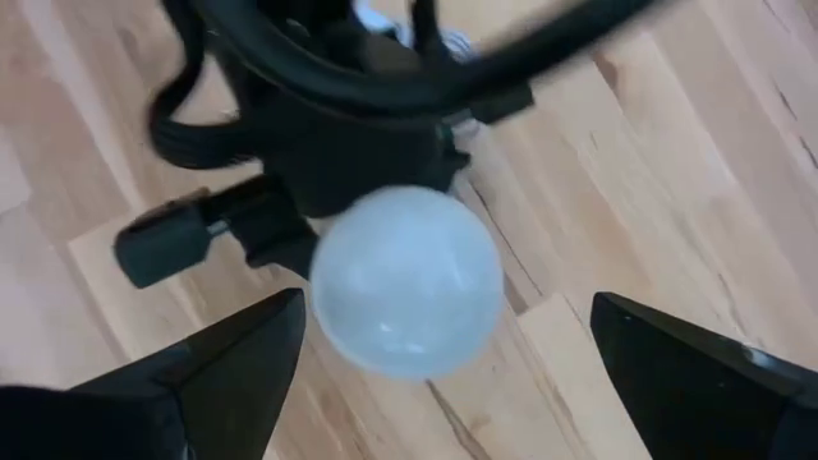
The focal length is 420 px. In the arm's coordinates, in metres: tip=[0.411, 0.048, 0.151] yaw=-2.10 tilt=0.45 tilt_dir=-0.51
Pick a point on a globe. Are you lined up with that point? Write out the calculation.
Globe: pixel (408, 281)
Spot straight below the gripper: (451, 301)
Error right in the image ~ -0.012 m
Error up in the image ~ 0.005 m
Image right, in the arm's axes = (cos(yaw), sin(yaw)) = (cos(-2.10), sin(-2.10)) = (-0.505, -0.863)
Image up, in the arm's axes = (-sin(yaw), cos(yaw)) = (0.863, -0.505)
Move = error right * image right + error up * image up = -0.012 * (-0.505, -0.863) + 0.005 * (0.863, -0.505) = (0.010, 0.008) m
New position = tip + move = (0.411, 0.048) + (0.010, 0.008) = (0.421, 0.056) m
Length of the move = sqrt(0.010**2 + 0.008**2) = 0.013 m
Lined up (within 0.02 m)? 0.013 < 0.02, so yes
